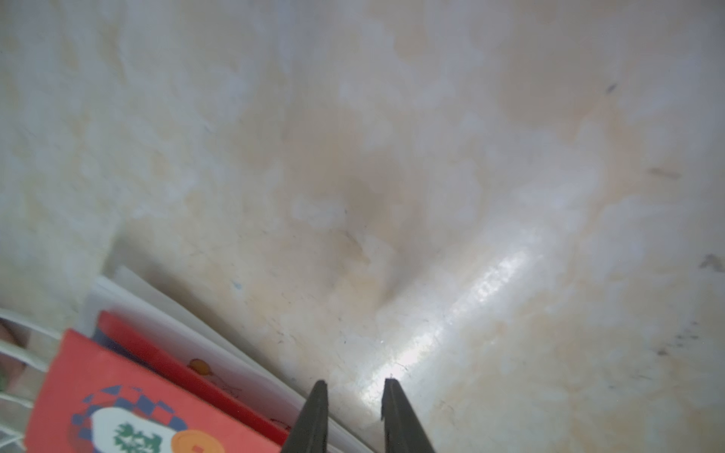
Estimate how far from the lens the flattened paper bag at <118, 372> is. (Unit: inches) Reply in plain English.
Seen from the camera, the flattened paper bag at <118, 372> lies at a depth of 4.2 inches.
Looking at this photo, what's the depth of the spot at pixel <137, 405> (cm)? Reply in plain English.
In camera coordinates, the spot at pixel <137, 405> has a depth of 10.9 centimetres.
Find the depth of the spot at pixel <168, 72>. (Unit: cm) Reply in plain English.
The range from the camera to the spot at pixel <168, 72> is 10.1 centimetres.
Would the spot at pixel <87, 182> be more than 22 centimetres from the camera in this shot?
No.
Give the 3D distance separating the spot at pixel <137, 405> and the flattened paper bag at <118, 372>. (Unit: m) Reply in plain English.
Measured point to point, the spot at pixel <137, 405> and the flattened paper bag at <118, 372> are 0.016 metres apart.
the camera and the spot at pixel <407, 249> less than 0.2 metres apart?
Yes.
